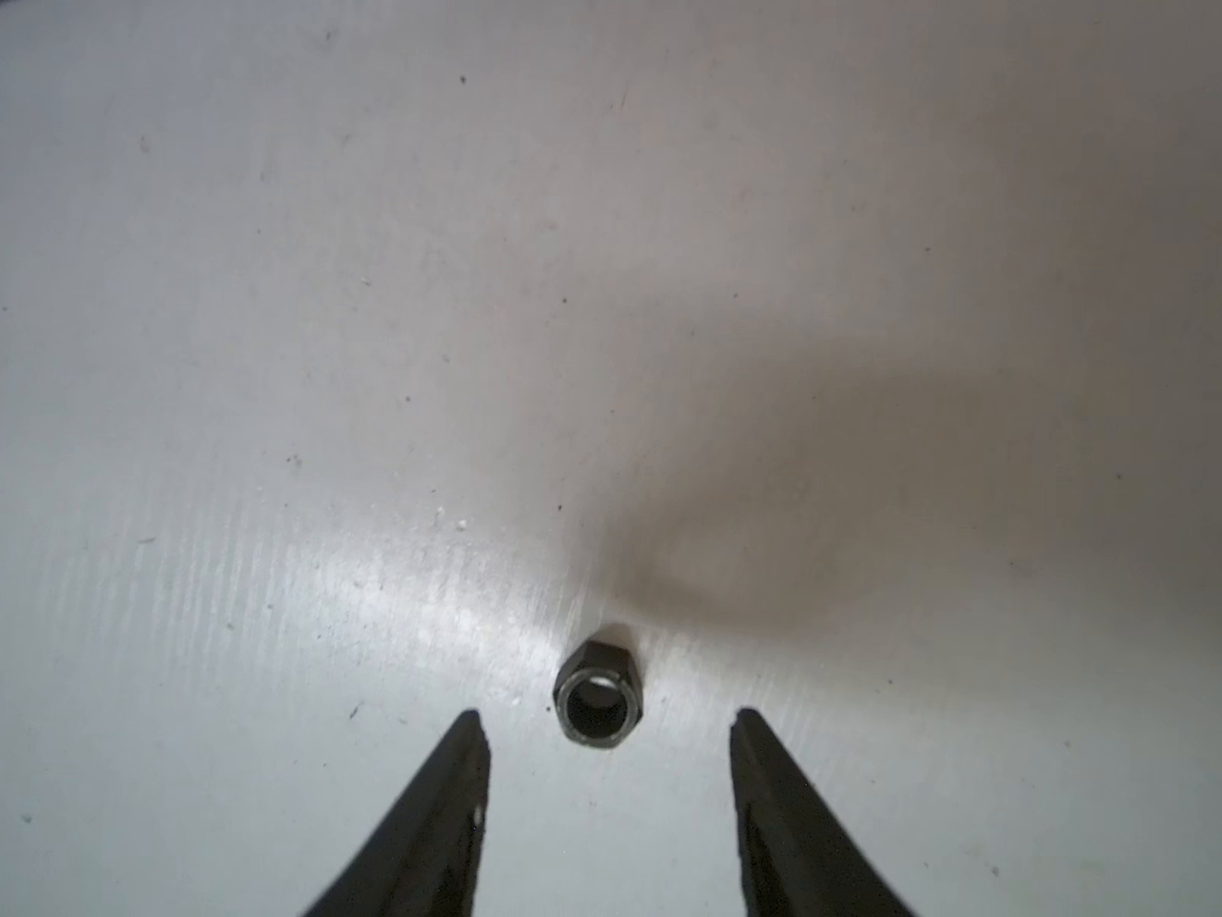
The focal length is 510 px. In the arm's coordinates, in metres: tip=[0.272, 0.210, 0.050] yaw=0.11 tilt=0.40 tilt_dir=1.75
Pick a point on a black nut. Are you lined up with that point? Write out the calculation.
Black nut: pixel (599, 685)
Where the gripper would land: (612, 655)
Gap right in the image ≈ -0.003 m
Gap up in the image ≈ -0.010 m
Image right, in the arm's axes = (cos(yaw), sin(yaw)) = (cos(0.11), sin(0.11)) = (0.994, 0.110)
Image up, in the arm's axes = (-sin(yaw), cos(yaw)) = (-0.110, 0.994)
Move = gap right × image right + gap up × image up = -0.003 × (0.994, 0.110) + (-0.010) × (-0.110, 0.994) = (-0.002, -0.010) m
New position = tip + move = (0.272, 0.210) + (-0.002, -0.010) = (0.270, 0.200) m
Distance to move = √((-0.002)² + (-0.010)²) = 0.010 m
Lined up (within 0.02 m)? 0.010 < 0.02, so yes
